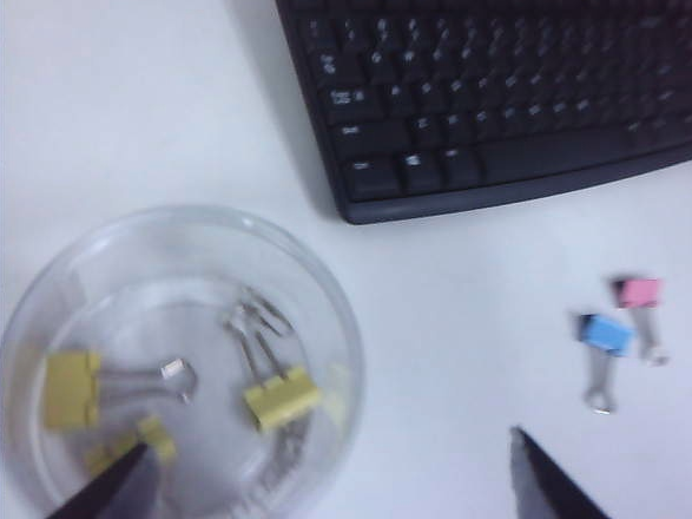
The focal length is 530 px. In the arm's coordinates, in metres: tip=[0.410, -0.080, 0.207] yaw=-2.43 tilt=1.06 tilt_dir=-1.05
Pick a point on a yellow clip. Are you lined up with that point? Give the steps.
Yellow clip: pixel (71, 383)
Spot straight below the gripper: (245, 498)
Gap right in the image ≈ -0.067 m
Gap up in the image ≈ 0.034 m
Image right, in the arm's axes = (cos(yaw), sin(yaw)) = (cos(-2.43), sin(-2.43)) = (-0.757, -0.653)
Image up, in the arm's axes = (-sin(yaw), cos(yaw)) = (0.653, -0.757)
Move = gap right × image right + gap up × image up = -0.067 × (-0.757, -0.653) + 0.034 × (0.653, -0.757) = (0.073, 0.018) m
Target = tip + move = (0.410, -0.080) + (0.073, 0.018) = (0.483, -0.062) m
Distance to move = √(0.073² + 0.018²) = 0.075 m
Lined up (within 0.02 m)? 0.075 ≥ 0.02, so no
